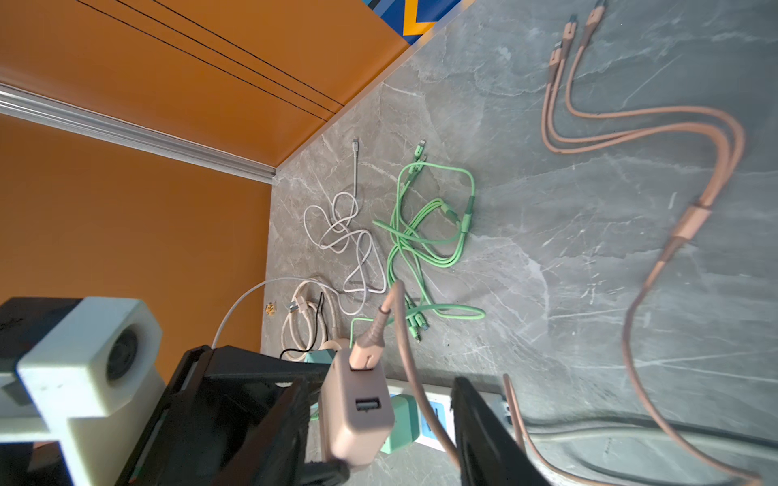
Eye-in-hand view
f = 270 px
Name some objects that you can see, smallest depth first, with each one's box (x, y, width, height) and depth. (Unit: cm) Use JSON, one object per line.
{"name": "green charger", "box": [380, 394, 40, 60], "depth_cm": 28.8}
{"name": "white power strip", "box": [387, 379, 125, 72], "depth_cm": 29.1}
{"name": "green charging cable", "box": [373, 141, 112, 200], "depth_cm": 37.2}
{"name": "white charging cable", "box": [303, 140, 84, 176], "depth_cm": 53.0}
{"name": "white charging cable", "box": [281, 281, 59, 81], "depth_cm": 55.7}

